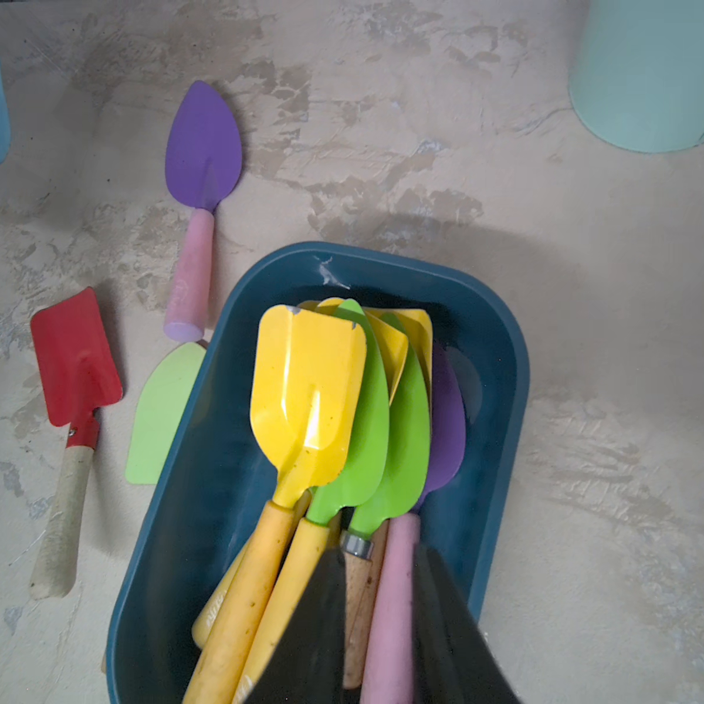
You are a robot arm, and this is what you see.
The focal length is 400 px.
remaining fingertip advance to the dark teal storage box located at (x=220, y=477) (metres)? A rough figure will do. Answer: Still 0.12m.
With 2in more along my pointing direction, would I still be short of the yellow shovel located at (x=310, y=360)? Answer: Yes
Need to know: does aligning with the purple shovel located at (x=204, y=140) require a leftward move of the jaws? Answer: Yes
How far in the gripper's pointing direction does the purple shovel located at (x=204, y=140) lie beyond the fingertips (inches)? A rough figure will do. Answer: Still 12in.
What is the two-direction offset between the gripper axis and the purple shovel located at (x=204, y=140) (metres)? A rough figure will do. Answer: You'd move 0.15m to the left and 0.08m up.
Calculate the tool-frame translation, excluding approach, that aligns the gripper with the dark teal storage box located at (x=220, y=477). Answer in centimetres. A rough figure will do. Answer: You'd move 10cm to the left and 9cm down.
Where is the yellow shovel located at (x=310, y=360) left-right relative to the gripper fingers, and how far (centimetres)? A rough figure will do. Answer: 4cm to the left or so.
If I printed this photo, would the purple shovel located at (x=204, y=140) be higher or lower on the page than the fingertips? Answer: The purple shovel located at (x=204, y=140) is higher in the photo.
